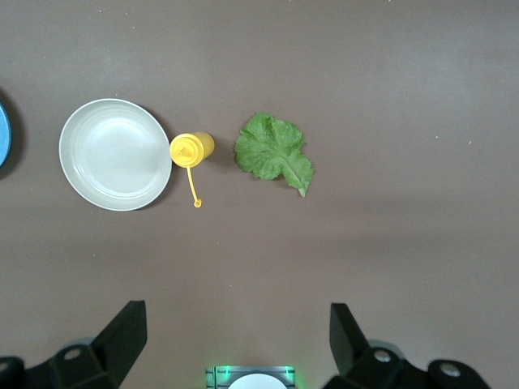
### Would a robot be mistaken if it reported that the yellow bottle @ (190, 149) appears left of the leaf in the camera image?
No.

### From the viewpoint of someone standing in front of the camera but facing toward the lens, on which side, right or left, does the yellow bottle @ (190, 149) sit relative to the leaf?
Right.

